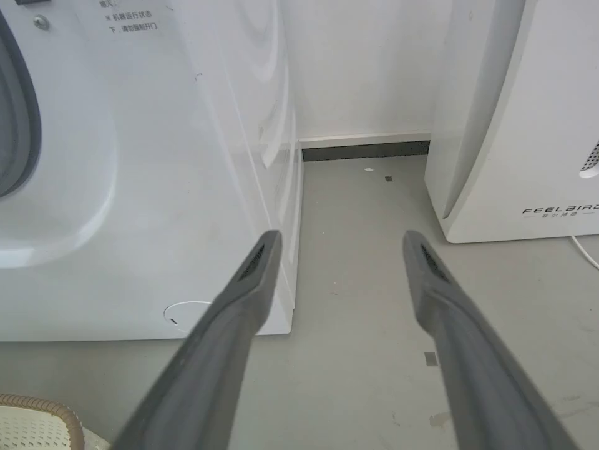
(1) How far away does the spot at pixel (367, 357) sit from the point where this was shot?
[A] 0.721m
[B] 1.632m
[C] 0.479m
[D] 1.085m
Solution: C
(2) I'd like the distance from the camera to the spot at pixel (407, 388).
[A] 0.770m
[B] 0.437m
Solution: B
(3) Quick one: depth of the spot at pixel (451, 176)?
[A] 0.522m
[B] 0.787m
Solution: A
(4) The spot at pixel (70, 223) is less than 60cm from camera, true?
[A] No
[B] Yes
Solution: B
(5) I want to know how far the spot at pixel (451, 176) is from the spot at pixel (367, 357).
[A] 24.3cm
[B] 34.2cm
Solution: B
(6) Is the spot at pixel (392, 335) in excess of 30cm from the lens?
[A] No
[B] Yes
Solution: B
